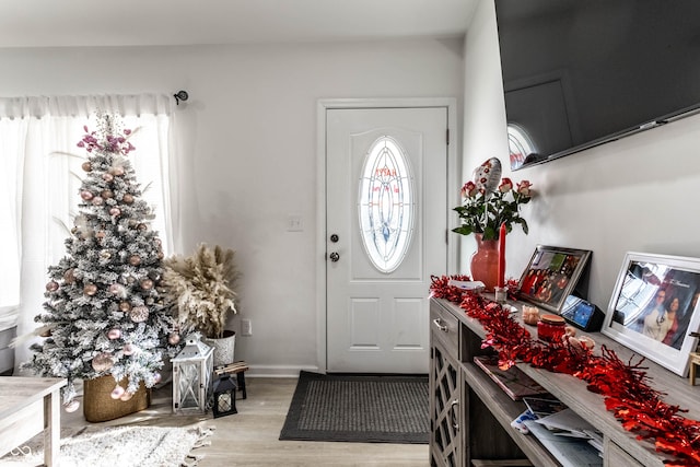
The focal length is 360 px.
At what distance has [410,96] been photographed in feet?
9.29

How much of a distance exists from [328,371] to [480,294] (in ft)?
5.91

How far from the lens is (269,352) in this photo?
2.89 metres

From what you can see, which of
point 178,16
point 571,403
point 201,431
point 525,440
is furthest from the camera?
point 178,16

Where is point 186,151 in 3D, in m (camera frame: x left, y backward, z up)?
(1.29, -2.88, 0.65)

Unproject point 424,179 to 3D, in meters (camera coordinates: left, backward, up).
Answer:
(-0.59, -2.84, 0.42)

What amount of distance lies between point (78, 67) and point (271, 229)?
1.99 metres

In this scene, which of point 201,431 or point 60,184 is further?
point 60,184

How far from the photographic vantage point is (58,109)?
2.78 m

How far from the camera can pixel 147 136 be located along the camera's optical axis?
9.23 feet

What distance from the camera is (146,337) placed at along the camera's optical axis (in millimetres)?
2275

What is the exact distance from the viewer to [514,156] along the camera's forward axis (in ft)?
5.48

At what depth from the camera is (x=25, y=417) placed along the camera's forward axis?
146 centimetres

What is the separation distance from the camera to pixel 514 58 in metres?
1.48

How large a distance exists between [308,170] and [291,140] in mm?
271

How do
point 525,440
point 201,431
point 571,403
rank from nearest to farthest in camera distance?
point 571,403, point 525,440, point 201,431

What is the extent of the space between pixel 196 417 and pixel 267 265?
1.13 metres

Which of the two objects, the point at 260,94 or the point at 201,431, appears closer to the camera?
the point at 201,431

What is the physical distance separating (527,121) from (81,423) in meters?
2.94

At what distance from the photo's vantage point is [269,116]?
2875 millimetres

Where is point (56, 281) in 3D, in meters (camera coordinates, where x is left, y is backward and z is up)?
(1.81, -2.24, -0.30)

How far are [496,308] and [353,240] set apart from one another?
1.78 meters

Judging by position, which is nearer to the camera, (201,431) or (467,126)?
(201,431)
